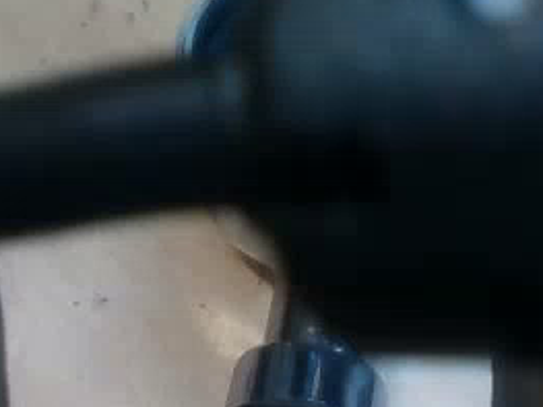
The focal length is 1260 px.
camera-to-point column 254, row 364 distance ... 20.7 centimetres
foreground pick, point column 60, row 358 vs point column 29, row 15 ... Point column 60, row 358
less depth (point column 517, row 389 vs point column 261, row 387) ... Point column 517, row 389
